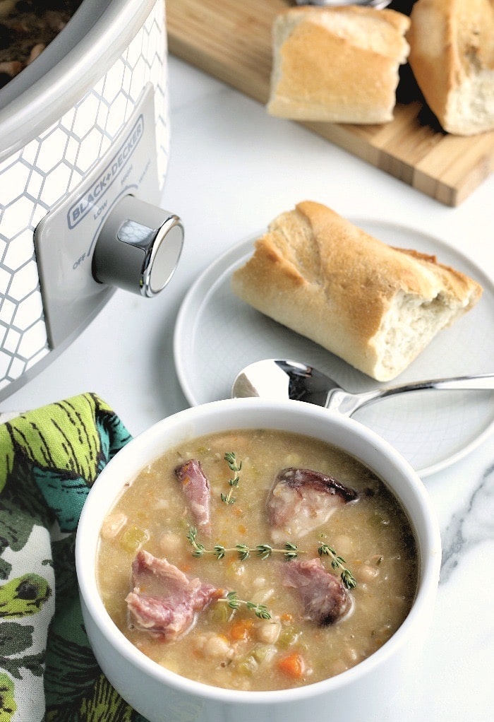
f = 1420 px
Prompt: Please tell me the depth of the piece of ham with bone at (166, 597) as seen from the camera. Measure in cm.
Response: 47.9 cm.

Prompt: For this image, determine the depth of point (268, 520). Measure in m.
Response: 0.502 m.

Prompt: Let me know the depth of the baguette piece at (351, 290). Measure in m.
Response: 0.628 m.

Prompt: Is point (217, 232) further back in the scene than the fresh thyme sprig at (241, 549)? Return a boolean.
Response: True

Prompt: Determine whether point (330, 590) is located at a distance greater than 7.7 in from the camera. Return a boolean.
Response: True

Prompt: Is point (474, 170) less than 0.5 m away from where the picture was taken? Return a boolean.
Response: False

